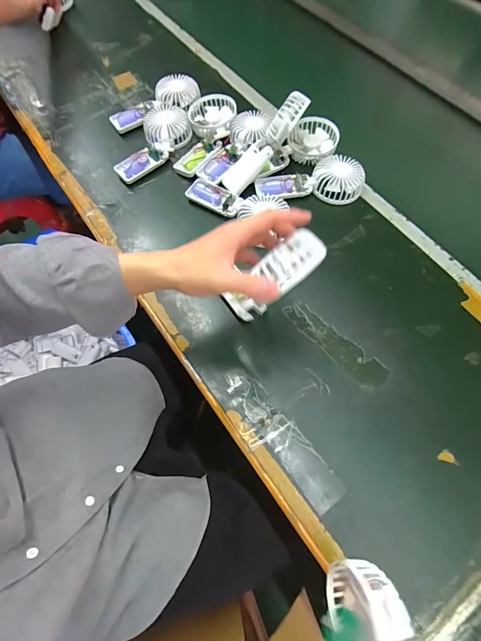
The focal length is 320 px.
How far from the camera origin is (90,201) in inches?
21.59

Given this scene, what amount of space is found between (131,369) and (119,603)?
0.315 m

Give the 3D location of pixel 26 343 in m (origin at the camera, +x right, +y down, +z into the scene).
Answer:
(-0.657, 0.070, 0.984)

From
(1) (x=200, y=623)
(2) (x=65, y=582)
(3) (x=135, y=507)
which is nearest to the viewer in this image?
(2) (x=65, y=582)

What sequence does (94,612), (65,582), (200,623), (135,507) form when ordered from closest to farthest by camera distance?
1. (65,582)
2. (94,612)
3. (135,507)
4. (200,623)

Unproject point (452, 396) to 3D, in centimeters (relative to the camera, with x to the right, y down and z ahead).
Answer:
(27.8, 10.0, 42.1)

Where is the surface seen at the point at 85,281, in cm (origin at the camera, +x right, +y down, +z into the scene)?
(-15.6, -3.9, 32.2)

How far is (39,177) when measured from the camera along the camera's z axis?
0.784 metres

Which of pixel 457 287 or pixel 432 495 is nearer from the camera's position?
pixel 432 495

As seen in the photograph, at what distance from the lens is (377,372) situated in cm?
43.6

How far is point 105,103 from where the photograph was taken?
0.662 meters

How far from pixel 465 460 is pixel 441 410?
0.061m

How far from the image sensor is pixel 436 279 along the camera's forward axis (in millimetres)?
488

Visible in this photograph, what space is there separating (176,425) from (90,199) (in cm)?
42.8

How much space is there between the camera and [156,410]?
0.570 metres

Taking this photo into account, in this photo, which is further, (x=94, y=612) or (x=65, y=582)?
(x=94, y=612)

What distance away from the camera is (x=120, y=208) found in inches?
21.38

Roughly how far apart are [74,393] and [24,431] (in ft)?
0.296

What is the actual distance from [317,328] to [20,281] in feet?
1.193

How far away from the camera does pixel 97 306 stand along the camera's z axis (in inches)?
13.36

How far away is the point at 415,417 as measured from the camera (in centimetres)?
41.1

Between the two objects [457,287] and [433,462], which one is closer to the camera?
[433,462]

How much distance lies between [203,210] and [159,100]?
25.3cm
